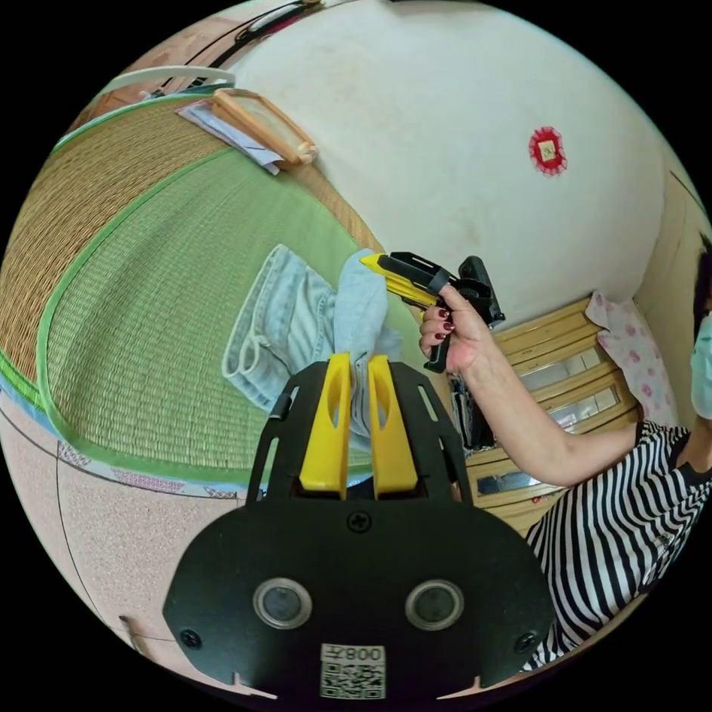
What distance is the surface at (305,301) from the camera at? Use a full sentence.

The estimated depth of the surface at (305,301) from the camera is 9.5 inches.

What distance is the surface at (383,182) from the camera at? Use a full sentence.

The estimated depth of the surface at (383,182) from the camera is 21.3 inches.

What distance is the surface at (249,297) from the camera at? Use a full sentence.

The estimated depth of the surface at (249,297) from the camera is 7.7 inches.

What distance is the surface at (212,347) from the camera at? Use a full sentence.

The estimated depth of the surface at (212,347) from the camera is 5.9 inches.

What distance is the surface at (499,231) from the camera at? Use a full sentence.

The estimated depth of the surface at (499,231) from the camera is 25.8 inches.

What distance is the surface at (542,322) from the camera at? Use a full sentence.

The estimated depth of the surface at (542,322) from the camera is 41.8 inches.

